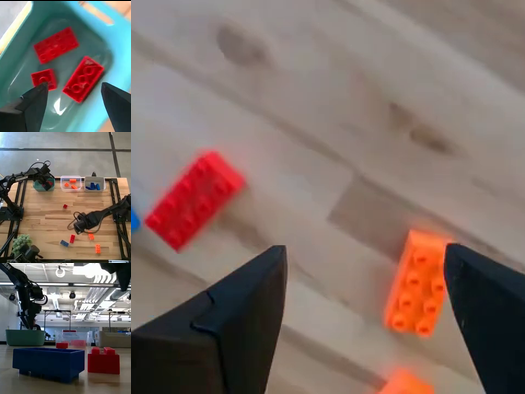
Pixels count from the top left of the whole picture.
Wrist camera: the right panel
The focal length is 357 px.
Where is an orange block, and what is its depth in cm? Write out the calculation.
Pixel: (419, 280)
Endpoints: (408, 332), (431, 232)
Size in the image = sqrt((431 - 408)**2 + (332 - 232)**2) = 103 px
True size ~ 6.8 cm
Distance = focal length * true size / size in the image = 357 * 6.8 / 103 = 23.6 cm
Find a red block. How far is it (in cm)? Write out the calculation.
Pixel: (194, 197)
Endpoints: (158, 234), (230, 163)
Size in the image = sqrt((230 - 158)**2 + (234 - 163)**2) = 101 px
True size ~ 6.5 cm
Distance = focal length * true size / size in the image = 357 * 6.5 / 101 = 23.0 cm
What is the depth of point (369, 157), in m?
0.23
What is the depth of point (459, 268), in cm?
9.3
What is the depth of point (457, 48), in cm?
20.8
